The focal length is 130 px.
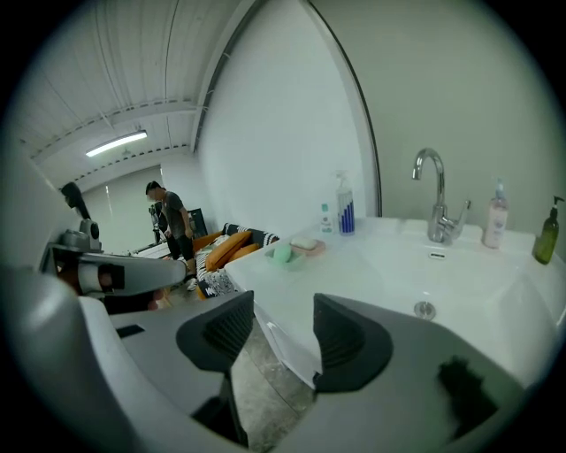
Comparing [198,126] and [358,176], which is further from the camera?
[198,126]

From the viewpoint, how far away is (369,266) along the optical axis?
0.28 meters

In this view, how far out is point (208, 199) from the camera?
9.906ft

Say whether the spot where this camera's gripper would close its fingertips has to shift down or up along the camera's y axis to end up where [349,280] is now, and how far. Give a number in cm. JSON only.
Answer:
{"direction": "down", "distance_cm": 5.5}

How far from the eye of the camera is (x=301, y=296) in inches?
9.12

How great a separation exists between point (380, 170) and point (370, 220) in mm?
269

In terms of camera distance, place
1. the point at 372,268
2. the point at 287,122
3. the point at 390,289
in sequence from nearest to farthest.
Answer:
the point at 390,289, the point at 372,268, the point at 287,122

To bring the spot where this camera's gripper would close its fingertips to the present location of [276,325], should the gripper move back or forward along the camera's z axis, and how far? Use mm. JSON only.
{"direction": "forward", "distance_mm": 75}

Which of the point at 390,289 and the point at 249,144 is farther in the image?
the point at 249,144

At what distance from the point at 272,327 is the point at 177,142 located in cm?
422.6

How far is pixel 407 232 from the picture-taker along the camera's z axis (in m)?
0.36

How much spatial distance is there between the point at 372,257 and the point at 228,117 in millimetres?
1736

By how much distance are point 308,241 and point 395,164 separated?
0.53m

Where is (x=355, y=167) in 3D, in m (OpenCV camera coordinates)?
(0.281, -0.241, 0.464)

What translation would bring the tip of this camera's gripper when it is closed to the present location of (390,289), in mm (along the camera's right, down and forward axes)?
(200, 59, 87)

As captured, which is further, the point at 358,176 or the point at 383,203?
the point at 383,203

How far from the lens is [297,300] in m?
0.22

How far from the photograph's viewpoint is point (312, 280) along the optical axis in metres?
0.28

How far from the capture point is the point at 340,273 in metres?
0.28

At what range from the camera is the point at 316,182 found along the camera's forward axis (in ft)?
2.08

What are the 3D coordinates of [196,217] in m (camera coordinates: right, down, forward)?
(-2.010, -0.257, 2.704)

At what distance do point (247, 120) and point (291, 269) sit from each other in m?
1.20

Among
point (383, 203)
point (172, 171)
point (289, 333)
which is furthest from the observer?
point (172, 171)

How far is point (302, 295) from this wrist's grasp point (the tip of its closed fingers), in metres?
0.15

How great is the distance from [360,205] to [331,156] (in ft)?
0.82

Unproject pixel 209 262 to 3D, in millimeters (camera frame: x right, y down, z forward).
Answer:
(-660, 295, 1049)

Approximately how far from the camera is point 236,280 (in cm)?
31.2
